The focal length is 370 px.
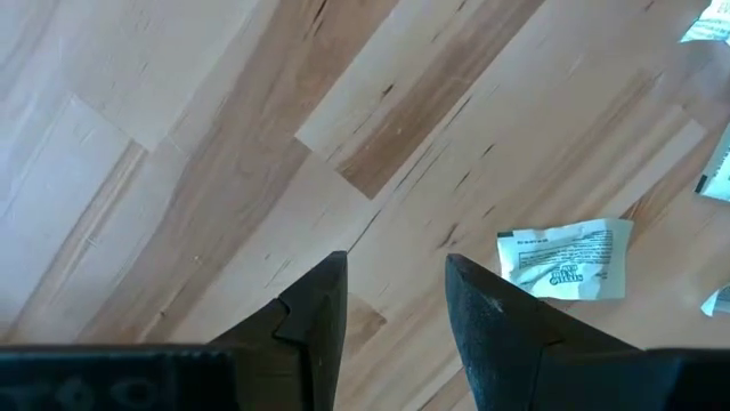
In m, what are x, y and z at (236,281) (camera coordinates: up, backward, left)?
(-0.034, -0.174, 0.062)

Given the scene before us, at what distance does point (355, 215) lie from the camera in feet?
0.542

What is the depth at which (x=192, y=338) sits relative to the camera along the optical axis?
182 millimetres

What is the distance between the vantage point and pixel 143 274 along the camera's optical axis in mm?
175

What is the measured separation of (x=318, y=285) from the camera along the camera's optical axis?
0.272 ft

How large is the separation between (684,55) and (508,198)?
0.288ft

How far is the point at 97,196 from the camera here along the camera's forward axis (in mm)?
168

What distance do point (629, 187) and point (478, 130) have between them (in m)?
0.070

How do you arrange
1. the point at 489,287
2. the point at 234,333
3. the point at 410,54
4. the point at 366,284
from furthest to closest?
the point at 366,284
the point at 410,54
the point at 489,287
the point at 234,333

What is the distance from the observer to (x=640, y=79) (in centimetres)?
14.8

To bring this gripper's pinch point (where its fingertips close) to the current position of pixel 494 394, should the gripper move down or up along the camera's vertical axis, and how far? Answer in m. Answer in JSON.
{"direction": "down", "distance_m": 0.019}

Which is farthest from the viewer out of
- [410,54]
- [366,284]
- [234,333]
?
[366,284]

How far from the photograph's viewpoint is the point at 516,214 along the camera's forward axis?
162 millimetres

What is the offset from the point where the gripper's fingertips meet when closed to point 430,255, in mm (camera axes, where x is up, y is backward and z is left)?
(-2, -58, -18)

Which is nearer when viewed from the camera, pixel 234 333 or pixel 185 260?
pixel 234 333

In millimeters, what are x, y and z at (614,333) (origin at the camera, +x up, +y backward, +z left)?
(-59, -172, -116)

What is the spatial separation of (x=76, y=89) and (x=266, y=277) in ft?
0.380

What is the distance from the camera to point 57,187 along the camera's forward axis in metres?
0.168

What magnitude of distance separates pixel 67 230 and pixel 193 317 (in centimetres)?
7.1

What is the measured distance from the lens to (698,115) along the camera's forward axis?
15.0cm

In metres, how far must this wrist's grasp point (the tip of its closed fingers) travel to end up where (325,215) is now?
0.065

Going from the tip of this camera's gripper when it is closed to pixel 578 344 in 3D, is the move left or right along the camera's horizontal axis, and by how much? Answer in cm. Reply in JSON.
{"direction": "right", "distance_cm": 2.4}

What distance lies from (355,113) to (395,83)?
0.067 ft

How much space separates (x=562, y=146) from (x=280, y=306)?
137 millimetres

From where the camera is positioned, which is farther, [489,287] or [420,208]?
[420,208]

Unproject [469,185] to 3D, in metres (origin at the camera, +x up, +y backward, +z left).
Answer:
(0.010, -0.160, -0.044)
